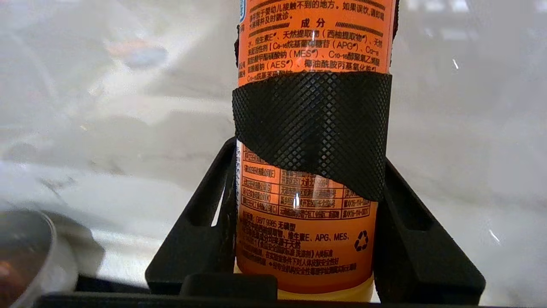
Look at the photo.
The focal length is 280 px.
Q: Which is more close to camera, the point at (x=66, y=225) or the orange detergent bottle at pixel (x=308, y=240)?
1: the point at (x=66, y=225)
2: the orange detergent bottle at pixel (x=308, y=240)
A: 2
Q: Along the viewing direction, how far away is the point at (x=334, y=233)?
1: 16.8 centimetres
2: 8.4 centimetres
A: 2
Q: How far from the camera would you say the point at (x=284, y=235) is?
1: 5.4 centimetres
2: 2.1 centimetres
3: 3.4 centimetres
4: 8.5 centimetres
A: 4
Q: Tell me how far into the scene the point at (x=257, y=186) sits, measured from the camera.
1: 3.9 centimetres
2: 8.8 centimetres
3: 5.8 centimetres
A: 2
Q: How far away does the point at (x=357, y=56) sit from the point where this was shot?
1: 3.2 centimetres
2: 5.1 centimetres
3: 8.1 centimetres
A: 3
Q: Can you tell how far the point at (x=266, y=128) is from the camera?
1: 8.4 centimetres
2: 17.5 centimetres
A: 1
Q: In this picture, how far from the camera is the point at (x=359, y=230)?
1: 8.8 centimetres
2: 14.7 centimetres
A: 1
